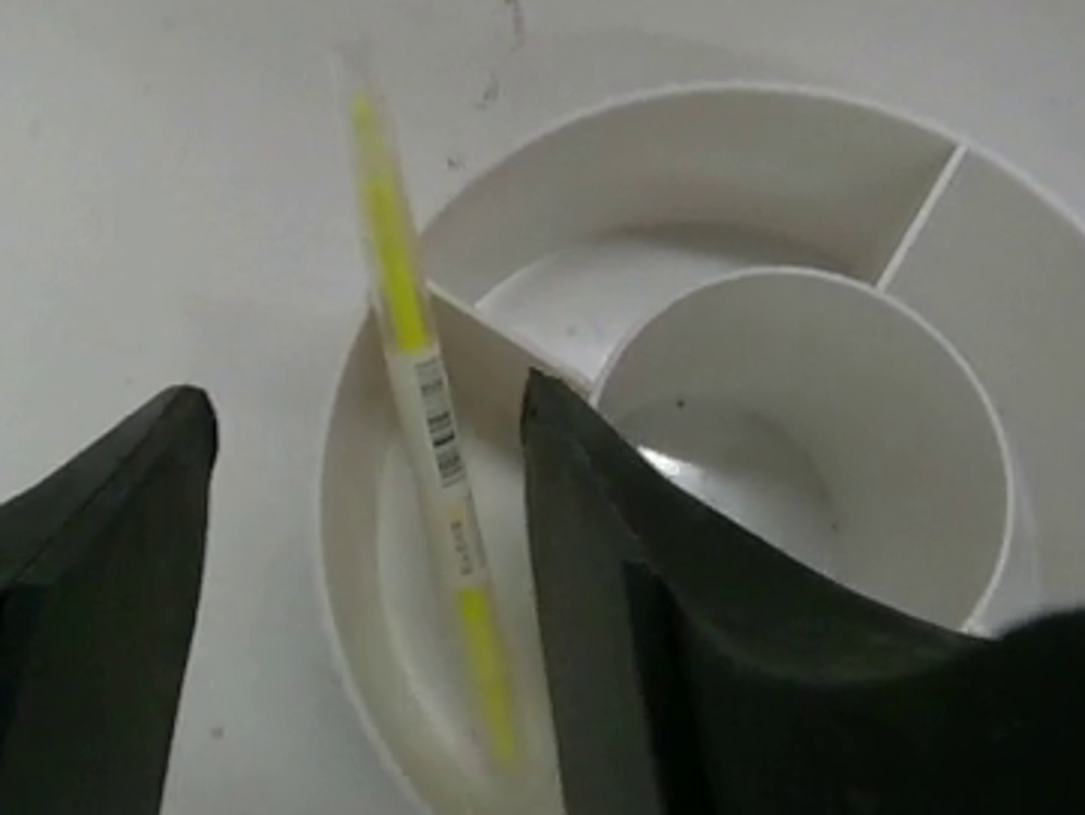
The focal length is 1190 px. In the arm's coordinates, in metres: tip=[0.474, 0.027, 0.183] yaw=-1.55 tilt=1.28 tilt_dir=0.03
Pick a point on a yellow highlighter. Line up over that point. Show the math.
Yellow highlighter: pixel (398, 293)
Where the gripper would land: (407, 512)
Error right in the picture ≈ 0.001 m
Error up in the picture ≈ 0.034 m
Picture right, in the arm's axes = (cos(yaw), sin(yaw)) = (cos(-1.55), sin(-1.55)) = (0.021, -1.000)
Picture up, in the arm's axes = (-sin(yaw), cos(yaw)) = (1.000, 0.021)
Move = error right × picture right + error up × picture up = 0.001 × (0.021, -1.000) + 0.034 × (1.000, 0.021) = (0.034, 0.000) m
Target = tip + move = (0.474, 0.027) + (0.034, 0.000) = (0.508, 0.027) m
Length of the move = √(0.034² + 0.000²) = 0.034 m
Lined up before the move (within 0.02 m)? 0.034 ≥ 0.02, so no
